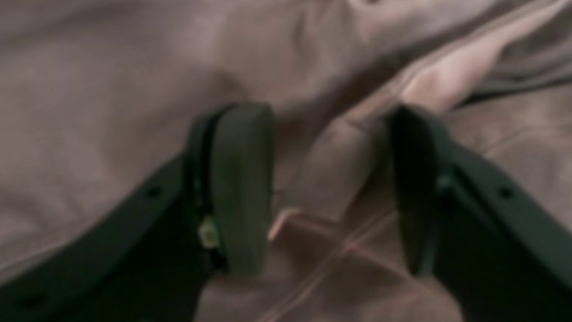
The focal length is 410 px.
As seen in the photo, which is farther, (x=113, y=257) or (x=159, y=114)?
(x=159, y=114)

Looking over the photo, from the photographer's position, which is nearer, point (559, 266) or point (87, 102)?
point (559, 266)

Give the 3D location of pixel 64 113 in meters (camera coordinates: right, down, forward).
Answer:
(-0.069, -0.015, 0.137)

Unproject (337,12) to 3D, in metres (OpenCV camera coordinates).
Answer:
(0.015, -0.043, 0.117)

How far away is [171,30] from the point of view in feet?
0.433

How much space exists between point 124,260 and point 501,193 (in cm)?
6.7

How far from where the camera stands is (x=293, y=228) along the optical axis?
12.0 centimetres

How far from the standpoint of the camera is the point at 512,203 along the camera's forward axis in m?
0.070

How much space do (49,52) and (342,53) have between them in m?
0.093

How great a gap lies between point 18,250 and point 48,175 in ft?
0.083

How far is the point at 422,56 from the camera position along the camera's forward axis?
11.2 cm

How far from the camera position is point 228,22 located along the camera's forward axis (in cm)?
12.9

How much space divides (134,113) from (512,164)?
4.48 inches

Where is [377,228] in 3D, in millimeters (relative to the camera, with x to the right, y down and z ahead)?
(26, 19, 114)

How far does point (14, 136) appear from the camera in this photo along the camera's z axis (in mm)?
138

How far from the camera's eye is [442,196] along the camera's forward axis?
0.081 m

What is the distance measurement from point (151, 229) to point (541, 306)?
64 millimetres

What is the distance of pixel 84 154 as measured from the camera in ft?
0.449

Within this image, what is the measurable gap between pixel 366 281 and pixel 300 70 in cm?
6.5

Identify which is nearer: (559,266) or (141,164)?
(559,266)

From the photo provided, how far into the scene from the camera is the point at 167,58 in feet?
0.436
